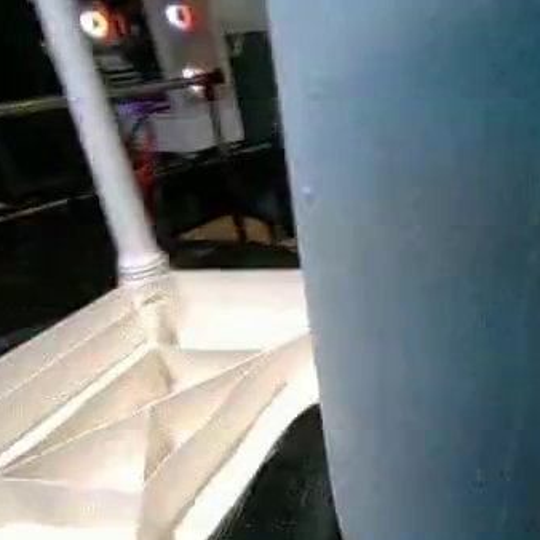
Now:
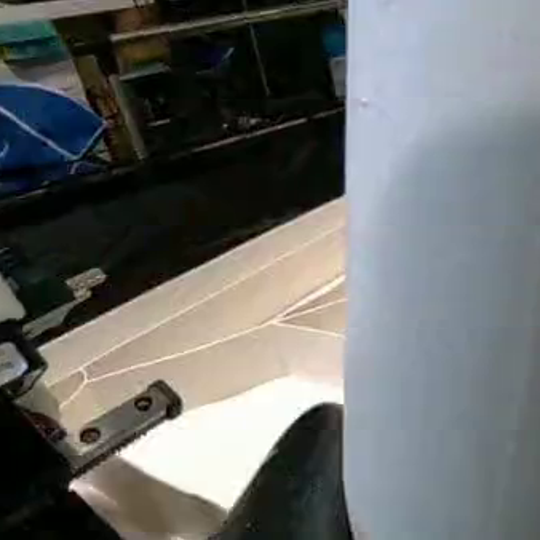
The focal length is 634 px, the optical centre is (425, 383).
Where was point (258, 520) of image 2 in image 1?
on the gripper
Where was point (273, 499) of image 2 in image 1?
on the gripper
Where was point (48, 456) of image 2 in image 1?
out of view
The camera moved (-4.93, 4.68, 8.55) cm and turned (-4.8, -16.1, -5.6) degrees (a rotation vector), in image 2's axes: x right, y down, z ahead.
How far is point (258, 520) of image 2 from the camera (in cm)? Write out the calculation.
Match in image 1: it moves with the camera, so can't triangulate
Depth ≈ 6.6 cm
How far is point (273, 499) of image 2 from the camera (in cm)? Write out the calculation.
Match in image 1: it moves with the camera, so can't triangulate
Depth ≈ 6.9 cm
